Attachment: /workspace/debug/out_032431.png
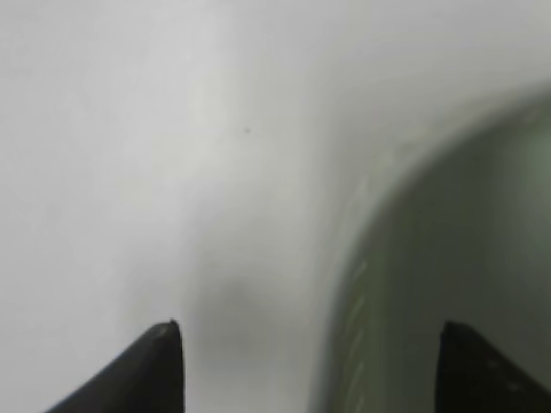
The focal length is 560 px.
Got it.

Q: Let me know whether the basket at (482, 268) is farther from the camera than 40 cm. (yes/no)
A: No.
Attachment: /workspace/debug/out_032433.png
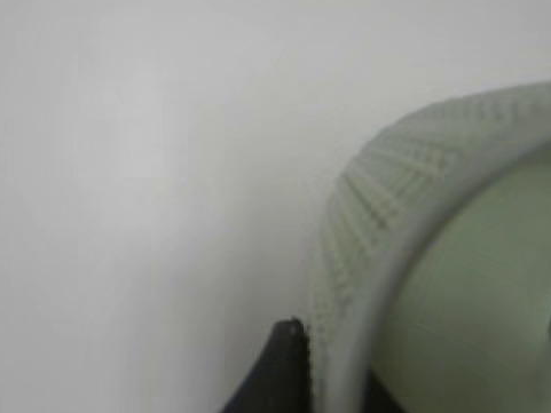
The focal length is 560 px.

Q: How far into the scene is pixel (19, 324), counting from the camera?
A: That's 26.0 cm.
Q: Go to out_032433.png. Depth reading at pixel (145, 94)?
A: I'd estimate 26.3 cm.
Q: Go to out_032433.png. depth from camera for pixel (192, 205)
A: Roughly 26.6 cm.
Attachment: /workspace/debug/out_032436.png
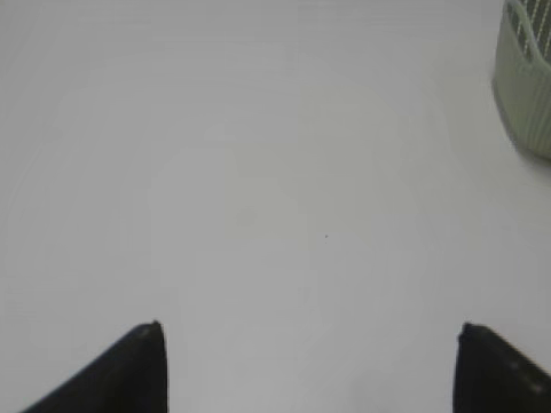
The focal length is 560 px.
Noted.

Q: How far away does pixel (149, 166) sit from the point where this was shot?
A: 47.6 cm from the camera.
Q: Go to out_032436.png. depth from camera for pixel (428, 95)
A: It's 53.1 cm away.
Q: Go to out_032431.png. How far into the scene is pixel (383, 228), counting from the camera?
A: Looks like 16.3 cm.
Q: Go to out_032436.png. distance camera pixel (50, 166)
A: I'd estimate 47.7 cm.
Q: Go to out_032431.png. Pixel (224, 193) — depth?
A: The depth is 16.8 cm.
